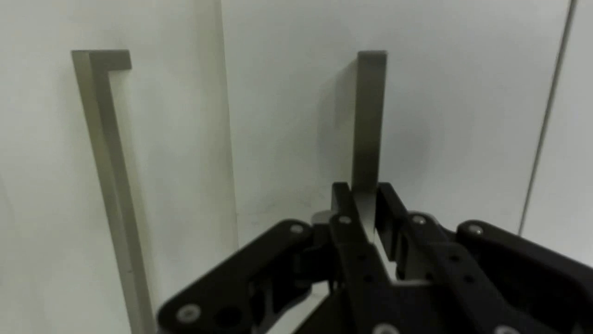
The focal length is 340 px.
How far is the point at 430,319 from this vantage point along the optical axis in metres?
0.083

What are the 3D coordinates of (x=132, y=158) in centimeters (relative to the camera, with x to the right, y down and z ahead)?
(-12.9, -0.7, 26.6)

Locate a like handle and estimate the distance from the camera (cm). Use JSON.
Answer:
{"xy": [113, 176], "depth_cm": 23.9}

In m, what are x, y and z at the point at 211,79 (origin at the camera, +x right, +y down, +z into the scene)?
(-0.060, -0.061, 0.235)

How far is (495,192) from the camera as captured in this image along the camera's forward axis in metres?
0.194

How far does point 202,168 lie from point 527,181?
0.213 meters

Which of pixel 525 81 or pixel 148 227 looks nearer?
pixel 525 81

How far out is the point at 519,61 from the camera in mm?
169

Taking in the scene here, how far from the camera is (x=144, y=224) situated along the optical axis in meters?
0.285

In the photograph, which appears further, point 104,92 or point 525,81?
point 104,92

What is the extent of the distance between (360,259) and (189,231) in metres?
0.217

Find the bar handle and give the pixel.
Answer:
(369, 121)

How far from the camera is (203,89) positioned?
0.785 ft

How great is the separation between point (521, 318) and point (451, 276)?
1.9 centimetres

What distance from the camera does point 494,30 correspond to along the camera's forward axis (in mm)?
167

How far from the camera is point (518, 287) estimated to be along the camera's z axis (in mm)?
106

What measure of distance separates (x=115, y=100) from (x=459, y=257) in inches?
9.39

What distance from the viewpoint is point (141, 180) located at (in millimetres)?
275

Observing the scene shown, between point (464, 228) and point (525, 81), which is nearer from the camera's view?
point (464, 228)
